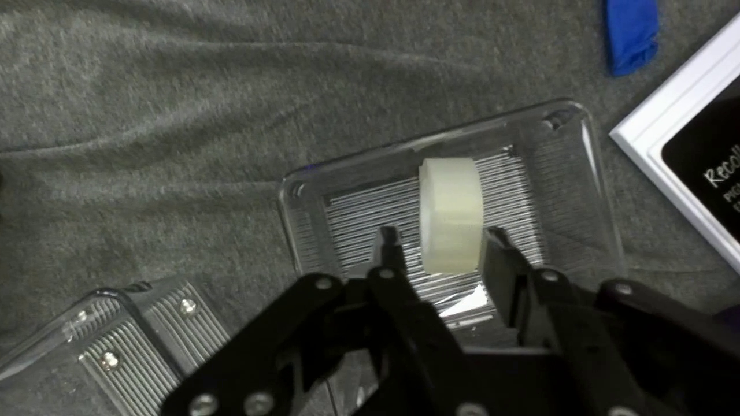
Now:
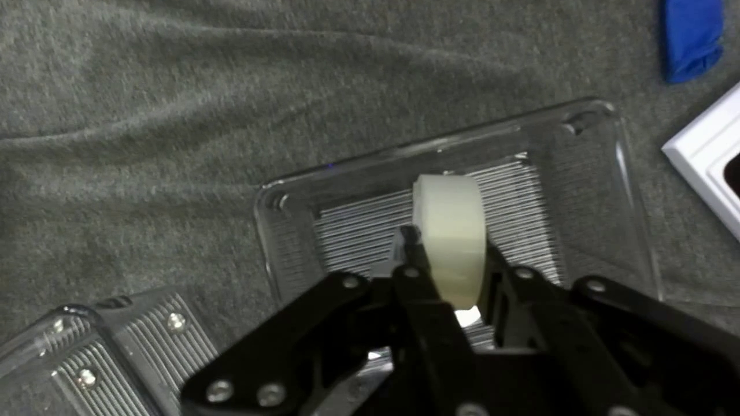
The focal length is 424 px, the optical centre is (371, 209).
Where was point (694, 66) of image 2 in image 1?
[635, 60]
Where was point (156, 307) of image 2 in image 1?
[169, 293]
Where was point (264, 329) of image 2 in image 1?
on the gripper
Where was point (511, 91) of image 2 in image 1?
[475, 88]
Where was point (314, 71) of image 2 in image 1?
[300, 78]
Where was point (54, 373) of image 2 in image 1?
[81, 357]
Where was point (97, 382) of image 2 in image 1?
[120, 364]
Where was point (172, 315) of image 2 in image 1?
[184, 301]
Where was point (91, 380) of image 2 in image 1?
[114, 362]
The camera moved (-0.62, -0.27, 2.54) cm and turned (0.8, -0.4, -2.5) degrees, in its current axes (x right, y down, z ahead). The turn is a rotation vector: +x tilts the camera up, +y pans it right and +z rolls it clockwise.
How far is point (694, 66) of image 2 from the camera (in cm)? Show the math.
In image 1: (635, 60)
Lens distortion: small
Without the rotation = (635, 60) rotated by (-0.8, 0.4, 2.5) degrees = (644, 78)
Disparity in x = 644 - 694 = -50 px
Pixels from centre = 644 - 371 = 273 px
Depth = (focal length · move right - pixels from centre · move ahead) / disparity = (424 · (-0.62) - 273 · 2.54) / (-50) = (-262.88 - 693.42) / (-50) = -956.3 / (-50) = 19.1 cm
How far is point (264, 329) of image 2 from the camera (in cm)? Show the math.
In image 1: it moves with the camera, so can't triangulate
Estimated depth ≈ 10.1 cm
